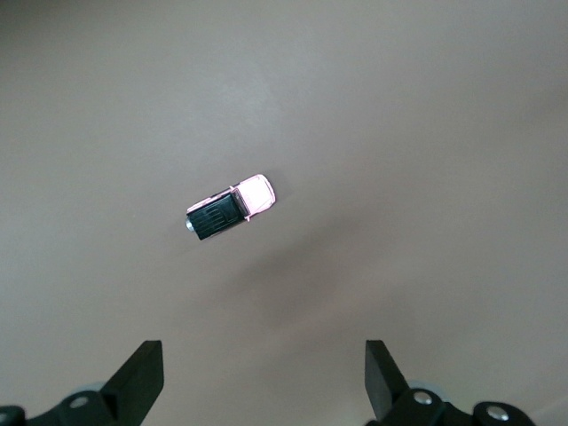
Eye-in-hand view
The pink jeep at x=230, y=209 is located 33.3 cm from the end effector's fingertips.
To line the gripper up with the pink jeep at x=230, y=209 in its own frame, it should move 6.9 cm to the left and 4.5 cm up.
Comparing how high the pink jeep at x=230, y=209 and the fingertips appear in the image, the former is higher.
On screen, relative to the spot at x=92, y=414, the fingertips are higher.
